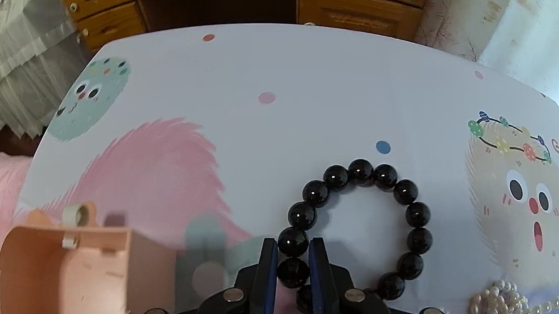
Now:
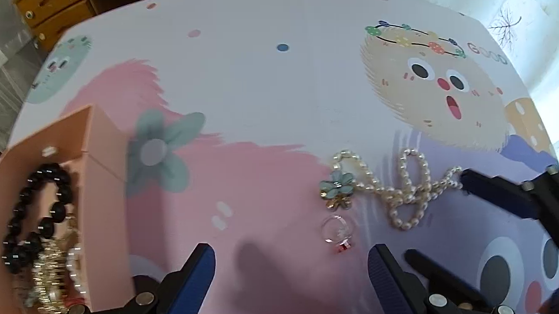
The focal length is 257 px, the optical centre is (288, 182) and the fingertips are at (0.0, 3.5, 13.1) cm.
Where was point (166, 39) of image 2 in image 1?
[228, 97]
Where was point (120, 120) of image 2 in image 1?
[165, 222]
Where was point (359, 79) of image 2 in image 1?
[464, 207]
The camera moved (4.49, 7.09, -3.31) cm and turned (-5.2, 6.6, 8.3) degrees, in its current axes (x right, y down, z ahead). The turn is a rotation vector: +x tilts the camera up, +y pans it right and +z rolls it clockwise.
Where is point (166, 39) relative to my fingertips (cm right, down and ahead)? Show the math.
Match in image 1: (228, 97)
Lens distortion: too large to triangulate
Depth by eye ≈ 20.4 cm
Right of the camera ≈ -12.1 cm
Down from the camera ≈ -14.2 cm
Offset = (right, down, depth) - fingertips = (-12.1, -14.2, 20.4) - (0.0, 3.5, 13.1) = (-12.1, -17.7, 7.3) cm
Would the fingertips close on that exact spot? no
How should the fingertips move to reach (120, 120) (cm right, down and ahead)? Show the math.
Match in image 1: (165, 222)
Lens distortion: too large to triangulate
Depth by eye ≈ 17.0 cm
Right of the camera ≈ -13.5 cm
Down from the camera ≈ -5.0 cm
Offset = (right, down, depth) - fingertips = (-13.5, -5.0, 17.0) - (0.0, 3.5, 13.1) = (-13.5, -8.5, 3.9) cm
Would the fingertips close on that exact spot? no
